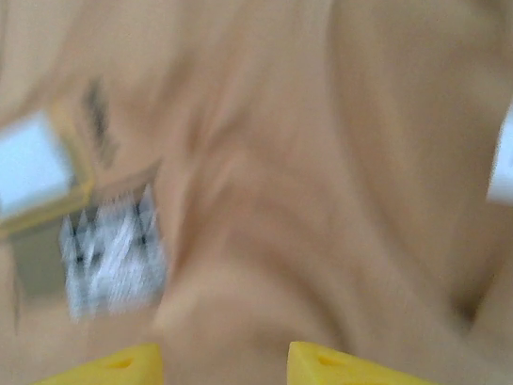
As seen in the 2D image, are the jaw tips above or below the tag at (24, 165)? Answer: Below.
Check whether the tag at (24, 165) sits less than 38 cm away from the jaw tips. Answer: Yes.
